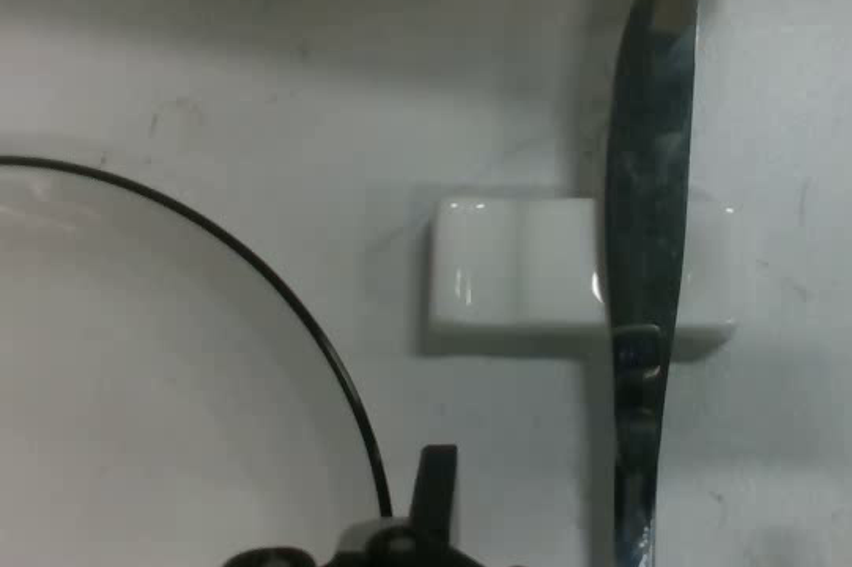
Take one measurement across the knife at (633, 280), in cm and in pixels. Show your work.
Physical span ≈ 1.6 cm
Endpoints: (606, 279), (678, 283)
Apparent span = √((678 − 606)² + (283 − 279)²) = 72 px
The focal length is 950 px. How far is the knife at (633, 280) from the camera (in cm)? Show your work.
Depth = focal length × physical span ÷ apparent span = 950 × 1.6 ÷ 72 = 21.1 cm
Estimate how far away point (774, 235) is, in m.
0.231
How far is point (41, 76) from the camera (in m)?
0.242
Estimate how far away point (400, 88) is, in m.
0.240
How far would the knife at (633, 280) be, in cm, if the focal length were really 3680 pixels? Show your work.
Depth = focal length × physical span ÷ apparent span = 3680 × 1.6 ÷ 72 = 81.8 cm
